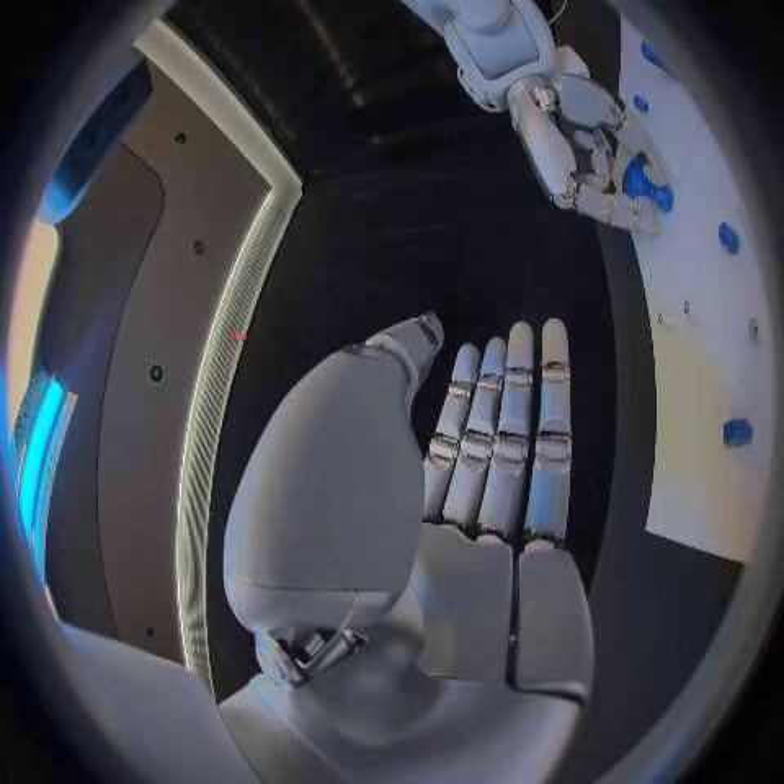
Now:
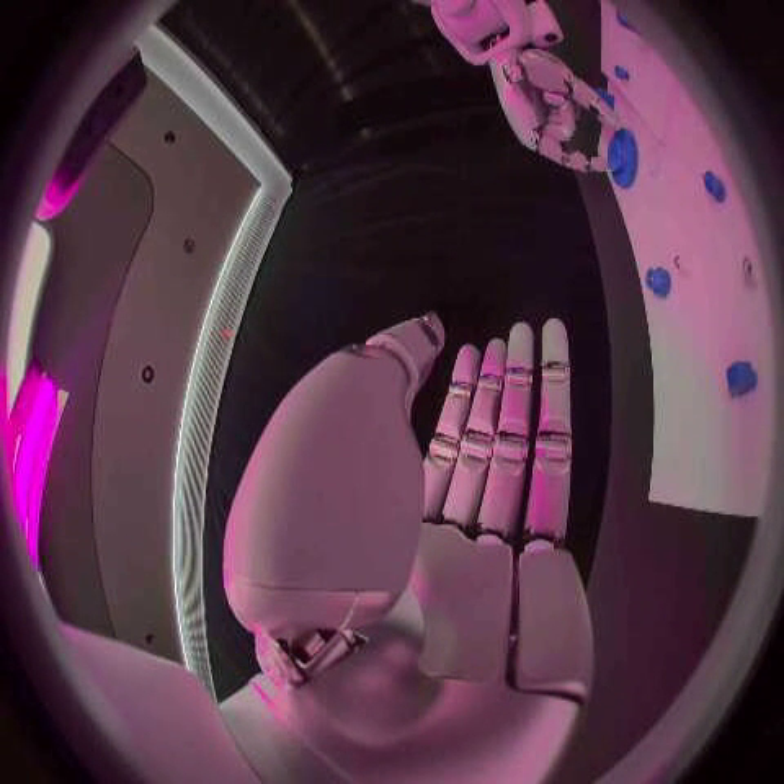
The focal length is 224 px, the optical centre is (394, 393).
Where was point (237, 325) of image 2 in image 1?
[246, 329]
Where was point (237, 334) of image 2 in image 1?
[246, 337]
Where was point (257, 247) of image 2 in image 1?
[266, 250]
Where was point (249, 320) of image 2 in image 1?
[257, 323]
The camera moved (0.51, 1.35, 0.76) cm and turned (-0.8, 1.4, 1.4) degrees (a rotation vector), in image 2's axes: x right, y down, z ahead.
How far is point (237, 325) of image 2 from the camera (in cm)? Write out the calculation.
Same point in image 1: (246, 329)
Lens distortion: too large to triangulate
Estimated depth ~ 111.9 cm
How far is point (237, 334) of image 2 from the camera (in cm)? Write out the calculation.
Same point in image 1: (246, 337)
Lens distortion: too large to triangulate
Estimated depth ~ 111.4 cm
